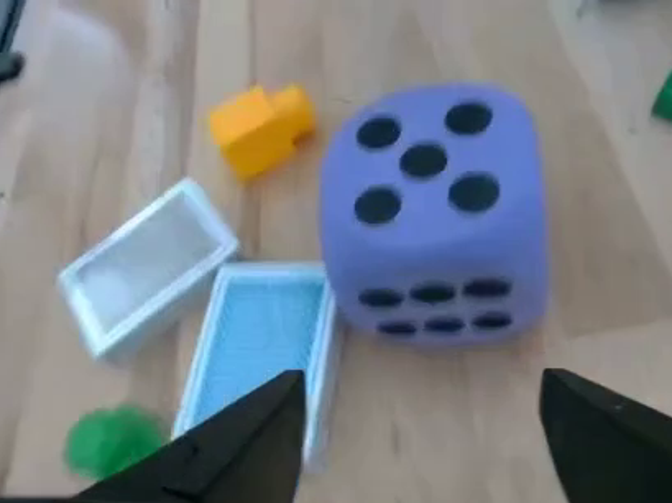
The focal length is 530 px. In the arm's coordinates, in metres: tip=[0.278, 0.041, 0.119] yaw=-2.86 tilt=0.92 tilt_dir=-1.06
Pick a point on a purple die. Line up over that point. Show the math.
Purple die: at (431, 179)
Spot straight below the gripper: (483, 491)
Gap right in the image ≈ 0.001 m
Gap up in the image ≈ 0.086 m
Image right, in the arm's axes = (cos(yaw), sin(yaw)) = (cos(-2.86), sin(-2.86)) = (-0.961, -0.278)
Image up, in the arm's axes = (-sin(yaw), cos(yaw)) = (0.278, -0.961)
Move = gap right × image right + gap up × image up = 0.001 × (-0.961, -0.278) + 0.086 × (0.278, -0.961) = (0.023, -0.083) m
Goal = tip + move = (0.278, 0.041) + (0.023, -0.083) = (0.301, -0.042) m
Length of the move = √(0.023² + (-0.083)²) = 0.086 m
Lined up already (within 0.02 m)? 0.086 ≥ 0.02, so no
